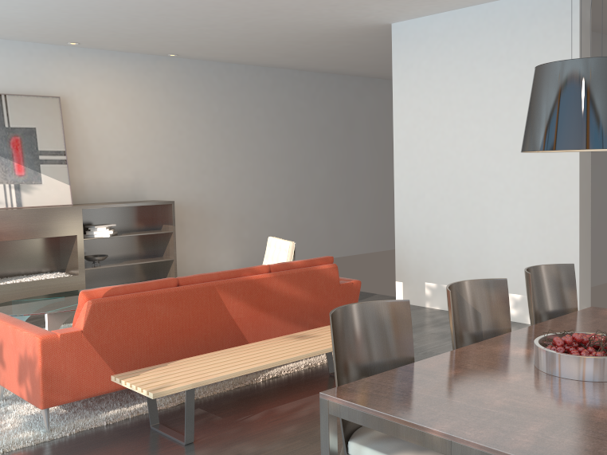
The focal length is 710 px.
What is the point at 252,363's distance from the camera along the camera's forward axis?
14.4 feet

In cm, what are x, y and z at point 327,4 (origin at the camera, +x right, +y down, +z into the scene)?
(24, -218, 685)

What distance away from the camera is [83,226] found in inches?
359

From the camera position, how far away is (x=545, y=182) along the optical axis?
6.51 meters

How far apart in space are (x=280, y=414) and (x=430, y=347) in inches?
76.7

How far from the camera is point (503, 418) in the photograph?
2.32 m

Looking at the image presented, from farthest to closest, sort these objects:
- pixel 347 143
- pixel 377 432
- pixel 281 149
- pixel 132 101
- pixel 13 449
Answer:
pixel 347 143 > pixel 281 149 > pixel 132 101 > pixel 13 449 > pixel 377 432

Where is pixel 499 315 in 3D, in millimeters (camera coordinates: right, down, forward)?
(1010, 451, 3596)

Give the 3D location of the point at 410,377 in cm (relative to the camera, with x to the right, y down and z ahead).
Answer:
(43, 60, 282)

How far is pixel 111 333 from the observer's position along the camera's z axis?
172 inches

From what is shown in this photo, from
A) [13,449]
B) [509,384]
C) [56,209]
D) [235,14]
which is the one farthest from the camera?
[56,209]

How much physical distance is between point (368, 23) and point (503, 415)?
6.16 meters

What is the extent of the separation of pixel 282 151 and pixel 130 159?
263 centimetres

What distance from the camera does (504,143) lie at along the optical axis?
6.82 metres

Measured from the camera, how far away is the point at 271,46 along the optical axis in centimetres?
921

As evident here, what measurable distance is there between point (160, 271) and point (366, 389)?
7.31m

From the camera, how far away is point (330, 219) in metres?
12.1

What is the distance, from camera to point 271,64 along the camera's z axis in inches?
426

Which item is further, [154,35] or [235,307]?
[154,35]

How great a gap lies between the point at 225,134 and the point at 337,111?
2.36m

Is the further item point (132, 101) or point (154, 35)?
point (132, 101)

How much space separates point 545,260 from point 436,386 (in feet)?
14.1
